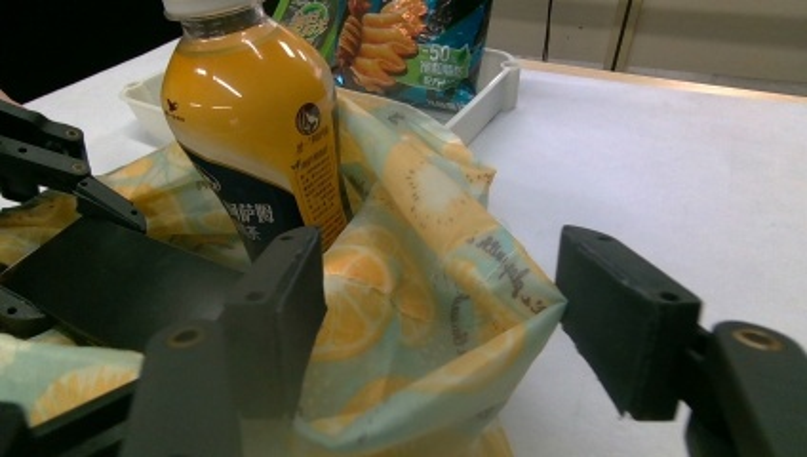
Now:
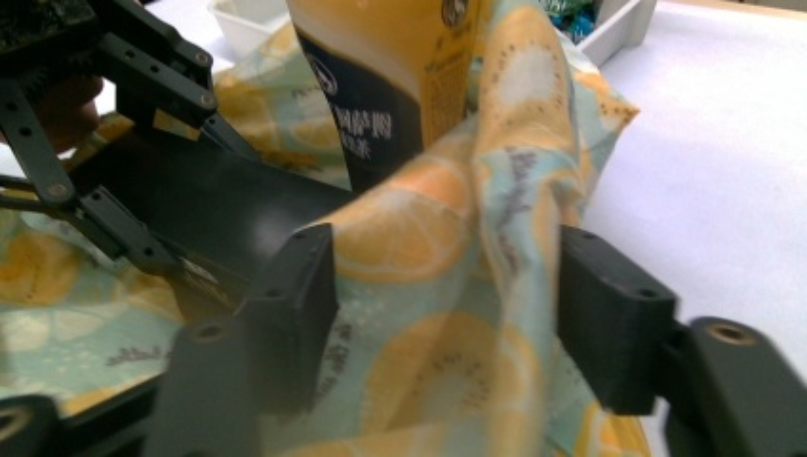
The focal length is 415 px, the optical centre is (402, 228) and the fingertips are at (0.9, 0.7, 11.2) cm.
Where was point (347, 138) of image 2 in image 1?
[239, 224]
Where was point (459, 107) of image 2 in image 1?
[334, 190]
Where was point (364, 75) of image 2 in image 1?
[240, 176]
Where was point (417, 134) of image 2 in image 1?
[297, 216]
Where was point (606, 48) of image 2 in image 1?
[483, 115]
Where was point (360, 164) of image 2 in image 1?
[253, 244]
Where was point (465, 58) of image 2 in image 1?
[329, 153]
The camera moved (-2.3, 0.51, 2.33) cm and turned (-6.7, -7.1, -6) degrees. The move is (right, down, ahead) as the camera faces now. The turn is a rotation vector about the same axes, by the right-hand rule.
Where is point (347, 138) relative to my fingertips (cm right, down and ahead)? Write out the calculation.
In image 1: (239, 224)
Lens distortion: small
Without the rotation = (239, 224) rotated by (6.7, 7.1, 6) degrees = (298, 162)
Parallax in x = 298 - 347 = -49 px
Pixels from centre = 298 - 402 = -104 px
Depth = (focal length · move right - pixels from centre · move ahead) / parallax = (415 · (-2.3) - (-104) · 2.33) / (-49) = (-954.5 - (-242.32)) / (-49) = -712.18 / (-49) = 14.5 cm
Right of the camera = (x - centre x) · depth / focal length = (347 - 402) · 14.5 / 415 = -1.9 cm
Down from the camera = (y - centre y) · depth / focal length = (138 - 228) · 14.5 / 415 = -3.1 cm
Offset = (right, down, depth) - fingertips = (-1.9, -3.1, 14.5) - (0.9, 0.7, 11.2) = (-2.8, -3.8, 3.3) cm
Between the fingers? no
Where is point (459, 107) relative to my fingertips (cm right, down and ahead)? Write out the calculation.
In image 1: (334, 190)
Lens distortion: small
Without the rotation = (334, 190) rotated by (6.7, 7.1, 6) degrees = (392, 137)
Parallax in x = 392 - 459 = -67 px
Pixels from centre = 392 - 402 = -10 px
Depth = (focal length · move right - pixels from centre · move ahead) / parallax = (415 · (-2.3) - (-10) · 2.33) / (-67) = (-954.5 - (-23.3)) / (-67) = -931.2 / (-67) = 13.9 cm
Right of the camera = (x - centre x) · depth / focal length = (459 - 402) · 13.9 / 415 = 1.9 cm
Down from the camera = (y - centre y) · depth / focal length = (107 - 228) · 13.9 / 415 = -4.1 cm
Offset = (right, down, depth) - fingertips = (1.9, -4.1, 13.9) - (0.9, 0.7, 11.2) = (1.0, -4.8, 2.7) cm
Between the fingers? no
